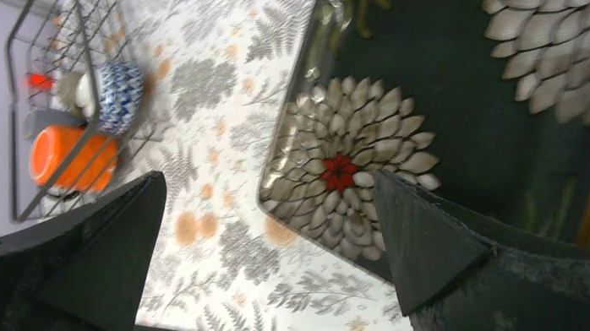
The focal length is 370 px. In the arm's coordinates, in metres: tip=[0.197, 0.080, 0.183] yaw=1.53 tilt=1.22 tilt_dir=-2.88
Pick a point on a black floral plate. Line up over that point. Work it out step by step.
Black floral plate: at (455, 89)
Spot straight below the gripper: (417, 196)
Gap right in the picture ~ 0.049 m
Gap up in the picture ~ 0.060 m
Picture right, in the arm's axes = (cos(yaw), sin(yaw)) = (cos(1.53), sin(1.53)) = (0.041, 0.999)
Picture up, in the arm's axes = (-sin(yaw), cos(yaw)) = (-0.999, 0.041)
Move = gap right * picture right + gap up * picture up = 0.049 * (0.041, 0.999) + 0.060 * (-0.999, 0.041) = (-0.058, 0.051) m
New position = tip + move = (0.197, 0.080) + (-0.058, 0.051) = (0.139, 0.131) m
Distance to move = sqrt((-0.058)**2 + 0.051**2) = 0.077 m
Already lined up (within 0.02 m)? 0.077 >= 0.02, so no
